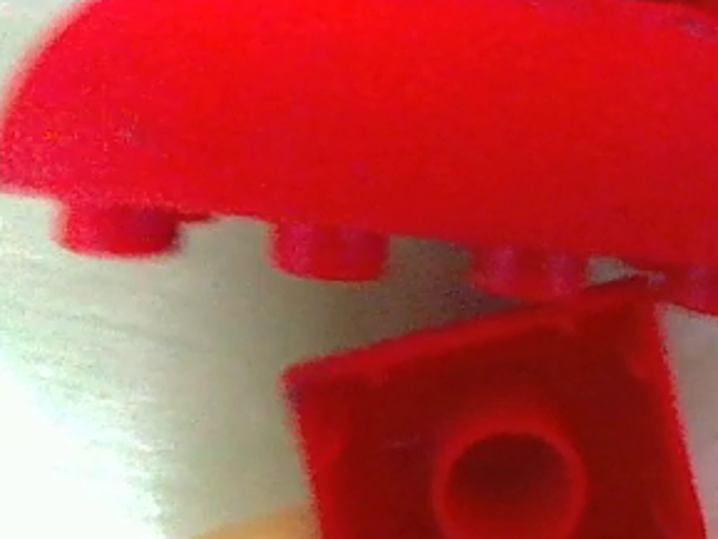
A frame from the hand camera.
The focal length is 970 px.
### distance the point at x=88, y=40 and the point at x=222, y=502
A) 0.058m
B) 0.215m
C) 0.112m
A

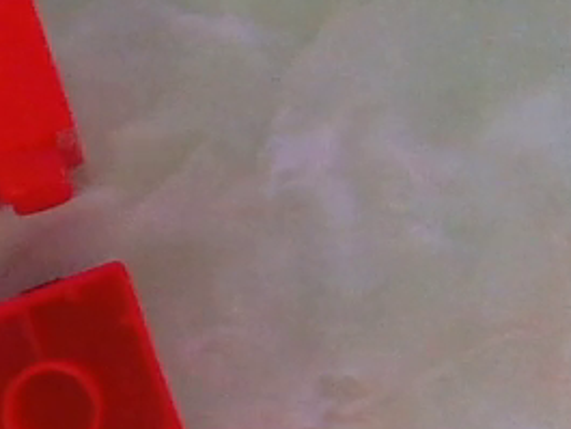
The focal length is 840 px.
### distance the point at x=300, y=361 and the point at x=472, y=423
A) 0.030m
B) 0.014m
A

